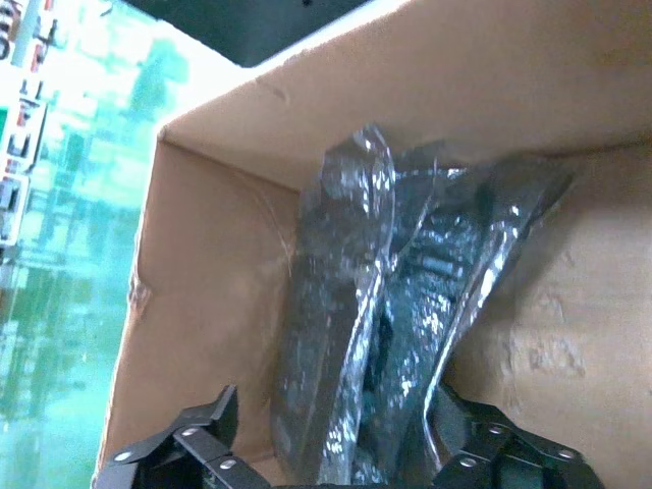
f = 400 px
The distance from the camera to the spot at x=525, y=16 is twelve centimetres.
The spot at x=615, y=366 is at a depth of twenty centimetres.
The camera depth at the spot at x=487, y=227 is twenty-one centimetres.
Along the camera's viewing axis, the spot at x=222, y=132 is twenty-five centimetres out.
From the viewpoint of this photo, the spot at x=170, y=201 is twenty-six centimetres away.
